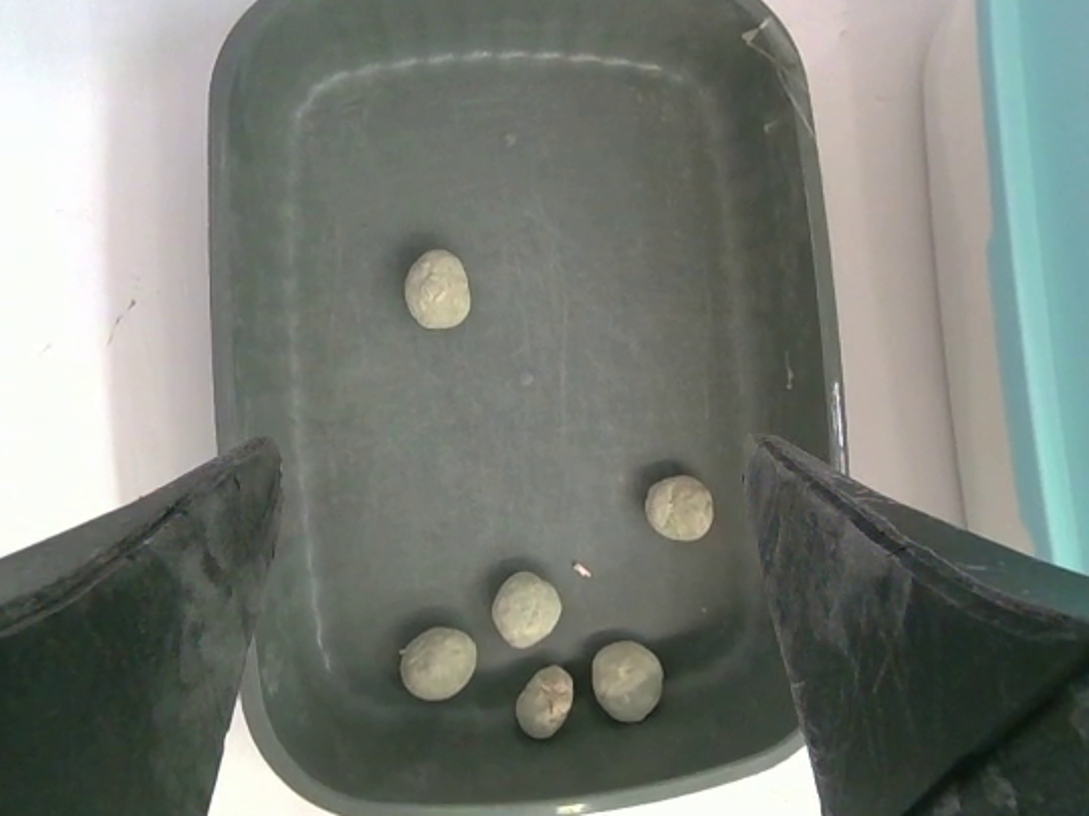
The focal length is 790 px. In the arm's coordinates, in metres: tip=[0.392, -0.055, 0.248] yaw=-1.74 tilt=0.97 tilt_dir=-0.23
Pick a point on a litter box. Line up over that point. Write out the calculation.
Litter box: pixel (585, 125)
Where the gripper would land: (473, 441)
Error right in the image ≈ 0.056 m
Error up in the image ≈ 0.156 m
Image right, in the arm's axes = (cos(yaw), sin(yaw)) = (cos(-1.74), sin(-1.74)) = (-0.168, -0.986)
Image up, in the arm's axes = (-sin(yaw), cos(yaw)) = (0.986, -0.168)
Move = error right * image right + error up * image up = 0.056 * (-0.168, -0.986) + 0.156 * (0.986, -0.168) = (0.144, -0.081) m
New position = tip + move = (0.392, -0.055) + (0.144, -0.081) = (0.536, -0.136) m
Length of the move = sqrt(0.144^2 + (-0.081)^2) = 0.165 m
Lined up before moving (within 0.02 m)? 0.165 >= 0.02, so no
